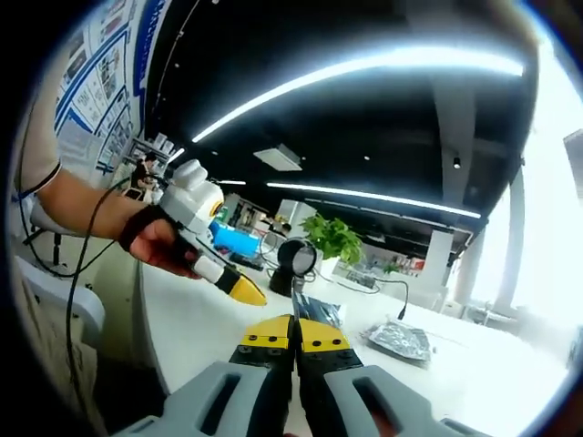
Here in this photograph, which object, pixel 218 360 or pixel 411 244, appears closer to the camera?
pixel 218 360

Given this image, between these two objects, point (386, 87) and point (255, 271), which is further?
point (386, 87)

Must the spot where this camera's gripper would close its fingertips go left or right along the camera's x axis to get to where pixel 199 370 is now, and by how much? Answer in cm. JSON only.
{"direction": "left", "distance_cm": 9.4}

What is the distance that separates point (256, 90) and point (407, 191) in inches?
135.10

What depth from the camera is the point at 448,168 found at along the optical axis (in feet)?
7.613

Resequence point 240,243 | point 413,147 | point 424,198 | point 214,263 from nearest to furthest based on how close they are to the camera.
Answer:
point 214,263 → point 240,243 → point 413,147 → point 424,198

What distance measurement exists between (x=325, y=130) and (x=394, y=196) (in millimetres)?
2054

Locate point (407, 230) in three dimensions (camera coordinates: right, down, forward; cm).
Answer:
(297.1, 19.1, 488.7)

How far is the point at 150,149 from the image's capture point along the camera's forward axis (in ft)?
12.224

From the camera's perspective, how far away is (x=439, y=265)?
13.235 feet

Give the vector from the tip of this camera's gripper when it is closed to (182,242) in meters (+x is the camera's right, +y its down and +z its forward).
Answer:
(-0.147, -0.034, 0.060)

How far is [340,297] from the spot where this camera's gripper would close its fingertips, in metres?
0.517

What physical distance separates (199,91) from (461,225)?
21.950ft

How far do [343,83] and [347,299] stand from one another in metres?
2.401

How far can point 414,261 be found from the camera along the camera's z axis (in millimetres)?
4627

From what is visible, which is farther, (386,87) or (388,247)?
(388,247)

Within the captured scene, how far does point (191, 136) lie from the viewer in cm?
450.4

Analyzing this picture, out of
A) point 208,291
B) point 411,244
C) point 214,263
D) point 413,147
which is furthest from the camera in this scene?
point 411,244

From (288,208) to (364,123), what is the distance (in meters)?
3.612

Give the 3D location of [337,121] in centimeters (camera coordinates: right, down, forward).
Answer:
(53.6, -156.5, 261.9)

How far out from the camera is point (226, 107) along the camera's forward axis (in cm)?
308.7

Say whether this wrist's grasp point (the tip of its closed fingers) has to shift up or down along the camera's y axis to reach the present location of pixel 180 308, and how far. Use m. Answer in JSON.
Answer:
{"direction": "down", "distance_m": 0.046}

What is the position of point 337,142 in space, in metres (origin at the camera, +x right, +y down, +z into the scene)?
(0.610, -1.419, 3.111)

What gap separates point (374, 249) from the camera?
204.34 inches

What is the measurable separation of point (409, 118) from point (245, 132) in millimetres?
3253

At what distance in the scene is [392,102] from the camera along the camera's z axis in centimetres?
184.1

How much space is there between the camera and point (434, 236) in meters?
4.297
